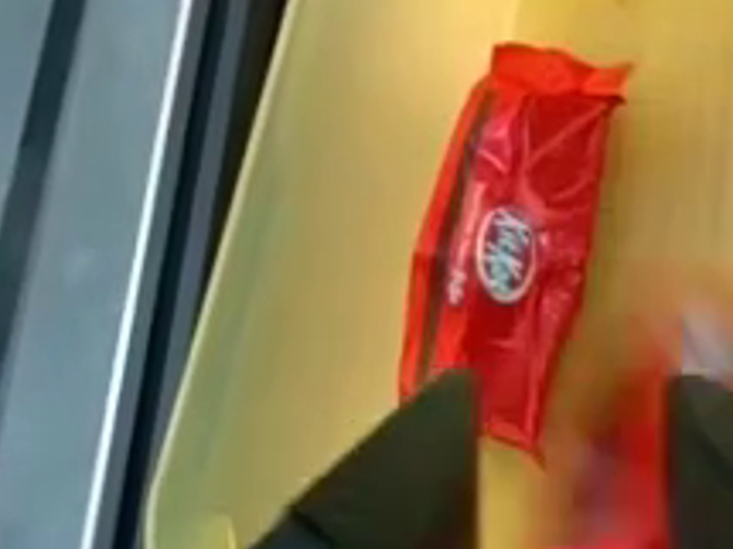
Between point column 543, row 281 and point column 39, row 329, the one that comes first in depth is point column 543, row 281.
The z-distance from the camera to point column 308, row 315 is 219 mm.
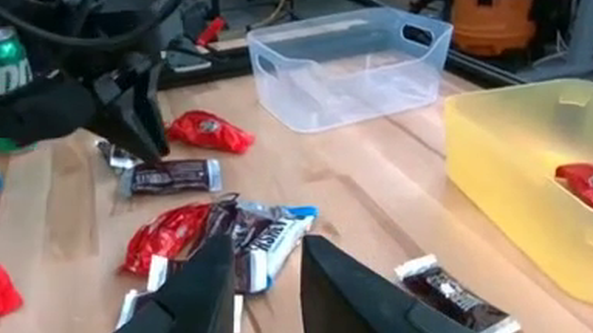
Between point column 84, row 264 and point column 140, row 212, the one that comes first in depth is point column 84, row 264.
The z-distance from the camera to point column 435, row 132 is 521 mm.
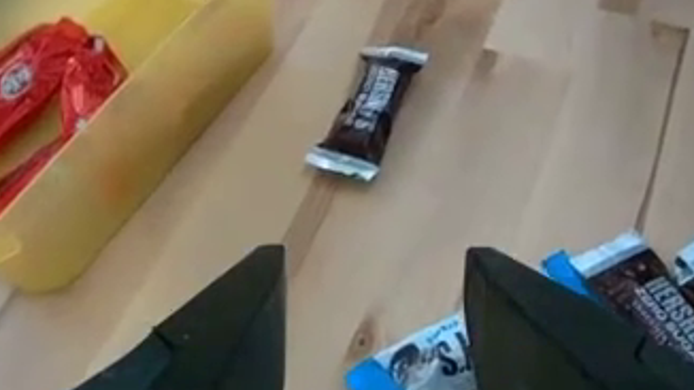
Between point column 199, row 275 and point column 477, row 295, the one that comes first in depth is point column 477, row 295.
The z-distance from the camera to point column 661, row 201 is 282 mm.
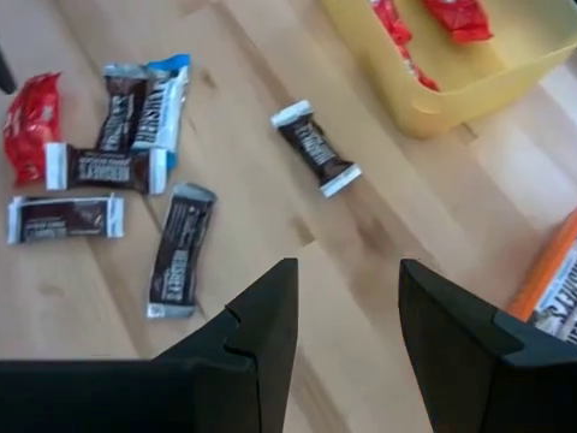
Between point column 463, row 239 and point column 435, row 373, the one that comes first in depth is point column 435, row 373.
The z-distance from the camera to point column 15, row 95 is 311 mm.
